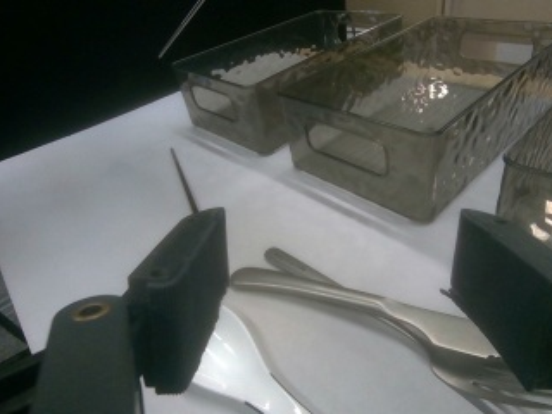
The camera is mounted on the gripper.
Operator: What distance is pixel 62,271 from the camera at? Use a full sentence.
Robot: From the lens, pixel 62,271 is about 31.1 centimetres away.
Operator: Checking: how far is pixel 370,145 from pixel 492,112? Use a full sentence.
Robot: The actual distance between pixel 370,145 and pixel 492,112 is close to 9.5 centimetres.
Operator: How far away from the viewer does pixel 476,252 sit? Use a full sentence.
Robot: In this image, the depth of pixel 476,252 is roughly 8.7 centimetres.
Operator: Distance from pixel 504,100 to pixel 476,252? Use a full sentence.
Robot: The vector from pixel 476,252 to pixel 504,100 has a length of 25.0 centimetres.
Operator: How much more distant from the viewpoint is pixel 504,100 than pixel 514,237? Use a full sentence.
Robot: Subtracting the depth of pixel 514,237 from that of pixel 504,100 gives 19.8 centimetres.
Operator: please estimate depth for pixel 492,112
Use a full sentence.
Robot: Measured from the camera, pixel 492,112 is 27.1 centimetres away.
